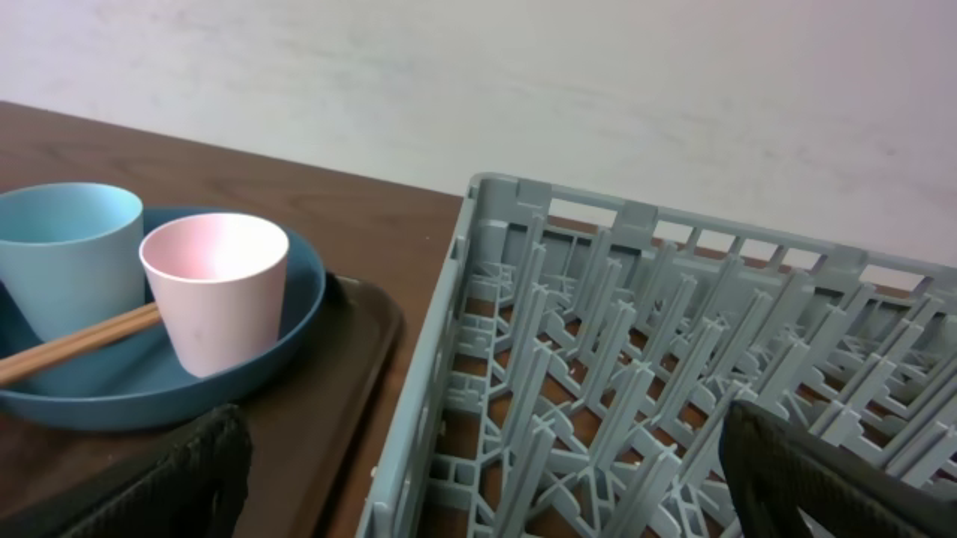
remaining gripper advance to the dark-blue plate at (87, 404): 10.4 centimeters
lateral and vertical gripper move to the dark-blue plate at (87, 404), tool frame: left by 18.1 centimeters, down by 8.0 centimeters
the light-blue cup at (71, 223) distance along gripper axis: 21.0 centimeters
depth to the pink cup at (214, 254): 30.6 centimeters
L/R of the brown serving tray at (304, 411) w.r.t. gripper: left
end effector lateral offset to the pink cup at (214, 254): left by 16.6 centimeters
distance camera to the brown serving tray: 29.2 centimeters
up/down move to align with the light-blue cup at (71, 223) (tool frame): down by 2.9 centimeters
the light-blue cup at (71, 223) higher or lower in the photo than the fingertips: higher
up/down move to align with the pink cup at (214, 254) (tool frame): down by 4.9 centimeters
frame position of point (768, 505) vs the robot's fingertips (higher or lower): lower
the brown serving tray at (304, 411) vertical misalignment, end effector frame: down by 12.9 centimeters
